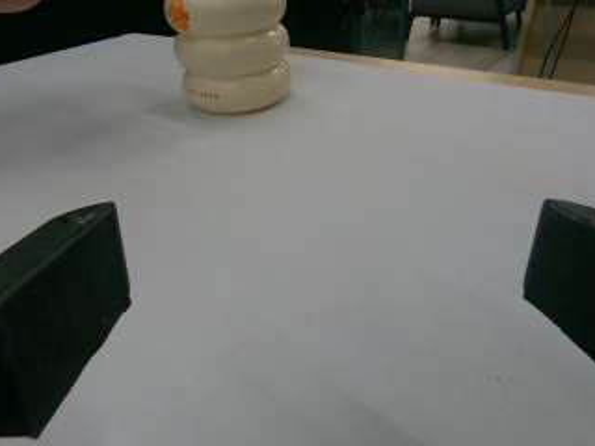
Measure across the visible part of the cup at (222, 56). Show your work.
Actual span ≈ 9.2 cm
Edges: (177, 56), (285, 56)
Apparent span = 285 - 177 = 108 px
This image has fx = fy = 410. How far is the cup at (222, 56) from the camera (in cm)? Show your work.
Depth = focal length * actual span / apparent span = 410 * 9.2 / 108 = 34.9 cm
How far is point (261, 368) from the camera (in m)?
0.15
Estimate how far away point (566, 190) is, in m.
0.23
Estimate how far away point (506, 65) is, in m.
2.63
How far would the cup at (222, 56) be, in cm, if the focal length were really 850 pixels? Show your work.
Depth = focal length * actual span / apparent span = 850 * 9.2 / 108 = 72.4 cm
